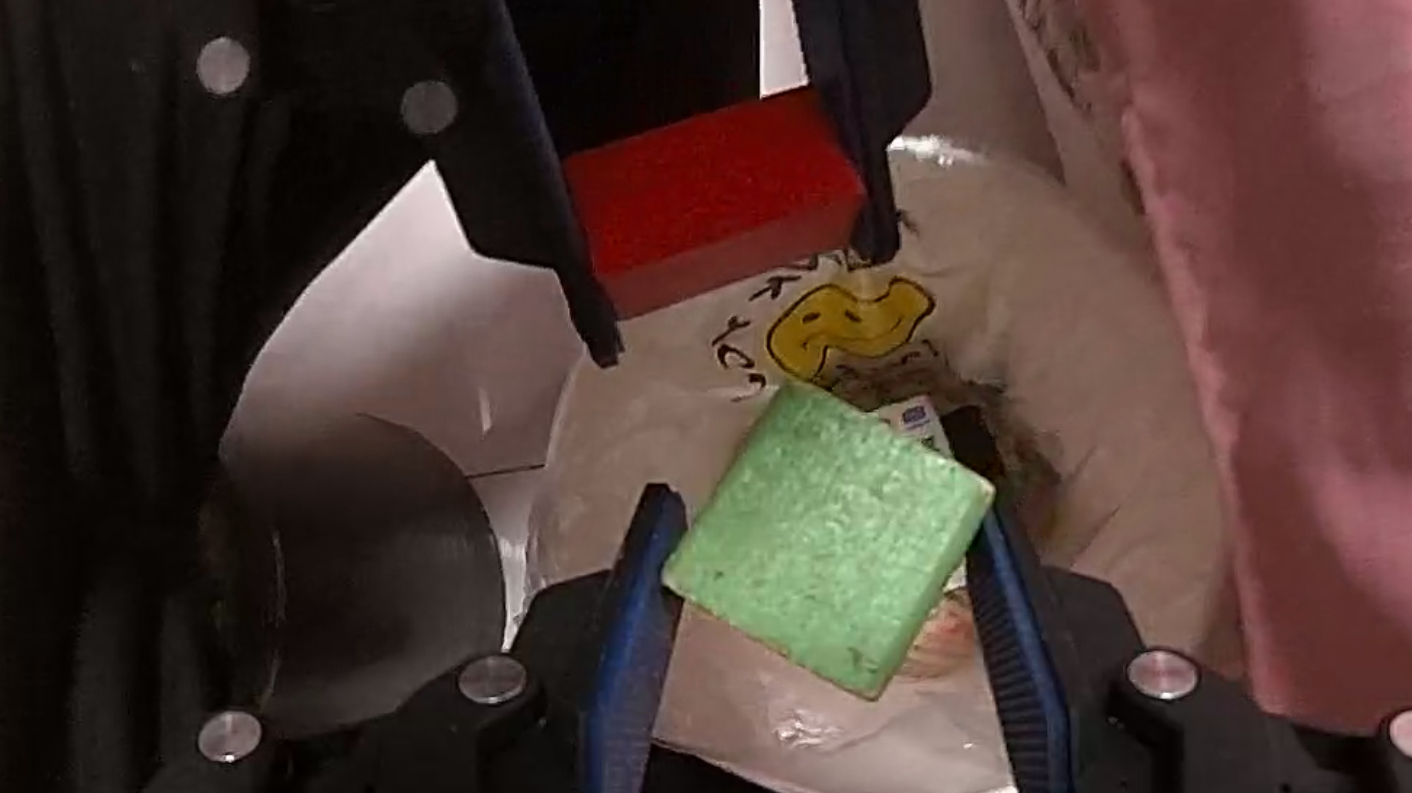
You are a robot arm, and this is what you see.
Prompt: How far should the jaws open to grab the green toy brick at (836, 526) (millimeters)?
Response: 28

